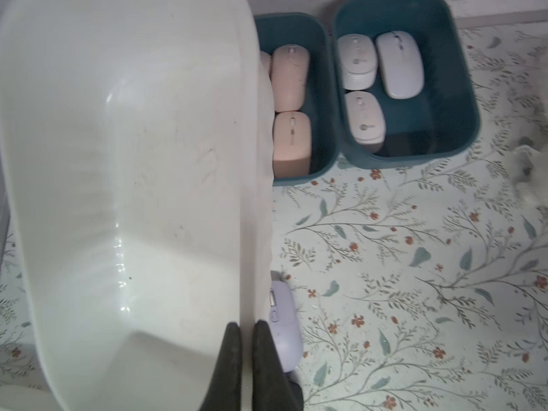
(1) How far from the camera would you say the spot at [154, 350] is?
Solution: 6.6 inches or so.
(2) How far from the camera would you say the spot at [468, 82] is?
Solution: 13.4 inches or so.
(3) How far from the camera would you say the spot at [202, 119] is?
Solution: 5.8 inches or so.
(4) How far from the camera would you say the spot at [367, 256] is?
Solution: 13.5 inches or so.
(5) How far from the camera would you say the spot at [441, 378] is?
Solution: 12.5 inches or so.
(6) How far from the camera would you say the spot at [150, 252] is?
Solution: 6.3 inches or so.
